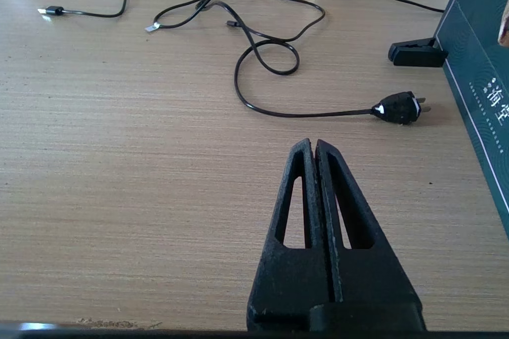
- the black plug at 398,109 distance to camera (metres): 0.341
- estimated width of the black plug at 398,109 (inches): 1.4
